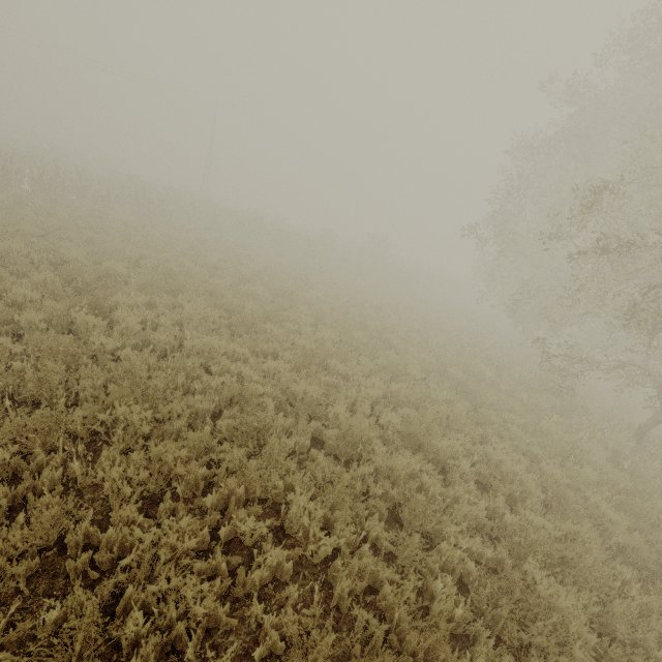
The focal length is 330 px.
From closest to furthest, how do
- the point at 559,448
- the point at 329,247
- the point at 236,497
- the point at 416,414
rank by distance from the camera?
the point at 236,497
the point at 416,414
the point at 559,448
the point at 329,247

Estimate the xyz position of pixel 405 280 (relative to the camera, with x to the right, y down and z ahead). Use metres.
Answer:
(6.47, -4.33, 28.58)

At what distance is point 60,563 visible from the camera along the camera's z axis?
318 centimetres

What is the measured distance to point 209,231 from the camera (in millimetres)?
21672

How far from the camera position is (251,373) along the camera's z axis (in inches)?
264

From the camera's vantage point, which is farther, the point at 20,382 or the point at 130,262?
the point at 130,262

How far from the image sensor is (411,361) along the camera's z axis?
11.0 m

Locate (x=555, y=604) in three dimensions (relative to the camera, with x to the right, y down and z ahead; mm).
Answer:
(2602, 3164, 3828)

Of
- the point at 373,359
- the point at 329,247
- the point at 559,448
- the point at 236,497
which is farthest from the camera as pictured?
the point at 329,247

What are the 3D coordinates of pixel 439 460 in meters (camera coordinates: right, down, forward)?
(2.09, 2.51, 6.41)

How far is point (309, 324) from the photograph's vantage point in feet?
37.2

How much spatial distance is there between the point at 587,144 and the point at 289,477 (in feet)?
60.8

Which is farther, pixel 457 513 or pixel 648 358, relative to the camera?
pixel 648 358

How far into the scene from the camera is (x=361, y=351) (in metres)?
10.3

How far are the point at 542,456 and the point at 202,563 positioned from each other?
7705 millimetres

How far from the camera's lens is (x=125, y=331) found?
688 cm

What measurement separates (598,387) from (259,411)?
56.9ft

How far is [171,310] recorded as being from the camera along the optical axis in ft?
29.0

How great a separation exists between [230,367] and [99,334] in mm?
2474

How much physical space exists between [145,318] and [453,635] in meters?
8.07

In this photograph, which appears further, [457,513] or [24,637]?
[457,513]

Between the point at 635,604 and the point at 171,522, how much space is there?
236 inches

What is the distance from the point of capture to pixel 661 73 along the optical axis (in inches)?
512
